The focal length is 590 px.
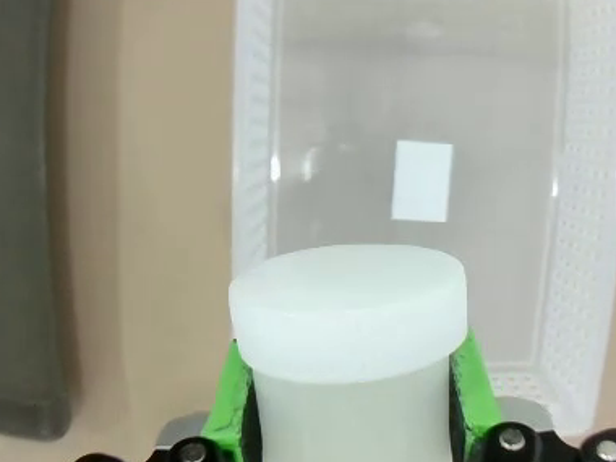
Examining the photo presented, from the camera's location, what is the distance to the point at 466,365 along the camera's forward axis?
0.445ft

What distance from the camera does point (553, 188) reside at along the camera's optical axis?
1.196ft

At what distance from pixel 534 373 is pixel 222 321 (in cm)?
21.9

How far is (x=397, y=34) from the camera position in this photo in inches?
13.78

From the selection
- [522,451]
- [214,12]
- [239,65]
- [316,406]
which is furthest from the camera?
[214,12]

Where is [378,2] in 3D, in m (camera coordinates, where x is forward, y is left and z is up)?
(0.346, -0.042, 0.143)

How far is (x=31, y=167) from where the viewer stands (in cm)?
37.1

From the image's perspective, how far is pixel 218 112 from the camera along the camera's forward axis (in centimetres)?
36.3

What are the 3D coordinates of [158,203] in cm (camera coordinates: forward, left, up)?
(37.6, 9.8, 1.8)

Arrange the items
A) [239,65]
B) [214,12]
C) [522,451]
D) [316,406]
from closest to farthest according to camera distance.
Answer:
1. [522,451]
2. [316,406]
3. [239,65]
4. [214,12]

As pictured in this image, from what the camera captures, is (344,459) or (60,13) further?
(60,13)

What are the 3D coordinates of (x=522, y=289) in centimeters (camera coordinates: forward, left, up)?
(37.8, -14.5, -3.9)

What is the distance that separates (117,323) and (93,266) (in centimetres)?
4.3

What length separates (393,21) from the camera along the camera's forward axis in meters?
0.348

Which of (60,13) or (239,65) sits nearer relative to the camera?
(239,65)

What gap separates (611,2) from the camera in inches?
11.21

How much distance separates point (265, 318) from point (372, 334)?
0.92 inches

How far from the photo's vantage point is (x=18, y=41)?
354mm

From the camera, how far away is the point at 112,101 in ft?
1.195

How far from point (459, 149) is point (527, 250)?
83 mm

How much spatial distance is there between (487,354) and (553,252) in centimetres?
8.4

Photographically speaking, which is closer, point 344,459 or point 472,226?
point 344,459

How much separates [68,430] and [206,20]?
0.314 m
